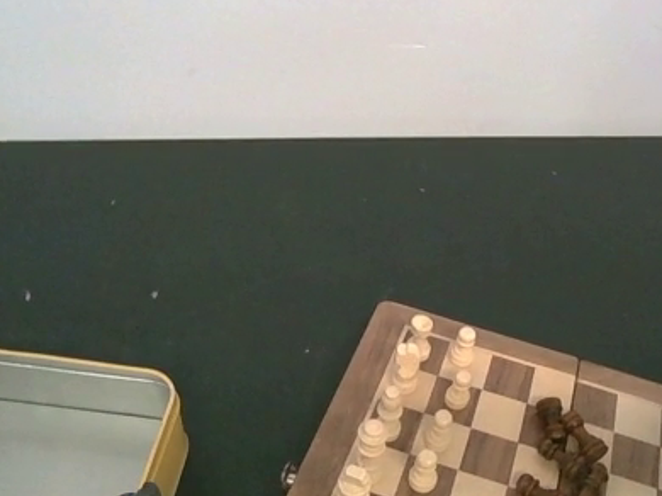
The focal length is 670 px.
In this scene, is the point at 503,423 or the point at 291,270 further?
the point at 291,270

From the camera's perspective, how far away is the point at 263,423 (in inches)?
16.54

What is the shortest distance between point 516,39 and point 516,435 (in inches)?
15.89

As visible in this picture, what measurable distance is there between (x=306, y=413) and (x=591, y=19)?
46.4 cm

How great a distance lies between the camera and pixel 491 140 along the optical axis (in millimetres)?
675

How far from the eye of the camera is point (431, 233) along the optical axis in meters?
0.56

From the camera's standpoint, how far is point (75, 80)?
62.5 cm

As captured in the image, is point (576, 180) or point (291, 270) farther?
point (576, 180)

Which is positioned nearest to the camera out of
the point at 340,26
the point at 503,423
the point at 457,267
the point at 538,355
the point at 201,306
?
the point at 503,423

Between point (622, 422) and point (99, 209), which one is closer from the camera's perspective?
point (622, 422)

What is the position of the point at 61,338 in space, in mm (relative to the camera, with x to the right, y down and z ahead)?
(-179, 62, 469)

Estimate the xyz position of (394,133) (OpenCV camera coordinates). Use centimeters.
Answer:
(6.7, -11.7, 69.2)

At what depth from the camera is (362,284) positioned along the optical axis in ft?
1.69

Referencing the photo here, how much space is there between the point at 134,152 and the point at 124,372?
0.30 m

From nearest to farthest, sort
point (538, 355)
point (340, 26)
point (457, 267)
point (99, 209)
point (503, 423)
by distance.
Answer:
point (503, 423)
point (538, 355)
point (457, 267)
point (99, 209)
point (340, 26)

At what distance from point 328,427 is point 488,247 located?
0.23 m

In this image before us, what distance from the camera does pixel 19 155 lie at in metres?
0.62

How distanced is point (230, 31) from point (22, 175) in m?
0.21

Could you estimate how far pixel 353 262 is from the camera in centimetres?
53.2

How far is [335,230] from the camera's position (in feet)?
1.84

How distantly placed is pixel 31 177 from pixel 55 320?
17.3 centimetres

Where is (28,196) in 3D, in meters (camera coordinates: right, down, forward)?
(-0.245, -0.041, 0.582)

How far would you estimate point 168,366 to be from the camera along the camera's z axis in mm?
452
